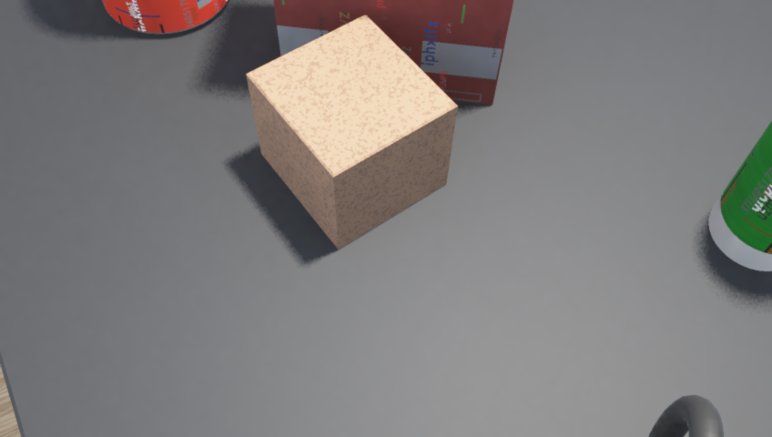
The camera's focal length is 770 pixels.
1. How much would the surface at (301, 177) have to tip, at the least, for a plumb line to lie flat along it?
0 deg
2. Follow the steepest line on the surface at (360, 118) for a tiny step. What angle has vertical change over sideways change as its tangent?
0 deg
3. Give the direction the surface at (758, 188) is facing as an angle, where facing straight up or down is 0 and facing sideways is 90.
90 deg
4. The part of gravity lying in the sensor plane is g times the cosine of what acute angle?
58 deg
